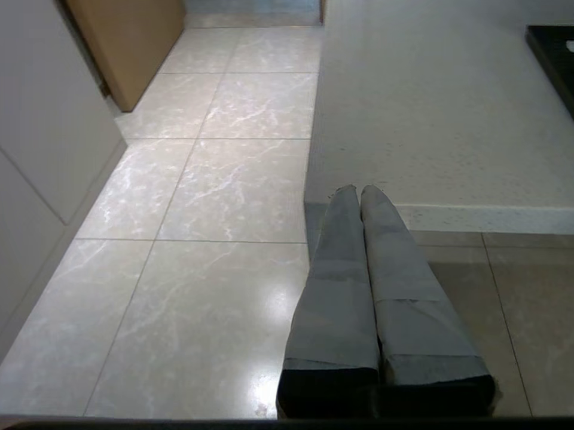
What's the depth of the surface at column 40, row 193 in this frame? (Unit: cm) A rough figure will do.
About 134cm
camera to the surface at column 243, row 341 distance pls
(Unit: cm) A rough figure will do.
About 117cm
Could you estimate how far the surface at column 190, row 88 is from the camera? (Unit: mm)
About 2174mm
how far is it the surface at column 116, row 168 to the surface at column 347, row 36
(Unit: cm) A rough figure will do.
About 143cm
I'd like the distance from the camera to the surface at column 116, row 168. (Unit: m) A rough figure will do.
About 1.76m
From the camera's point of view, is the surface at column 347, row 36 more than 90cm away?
No
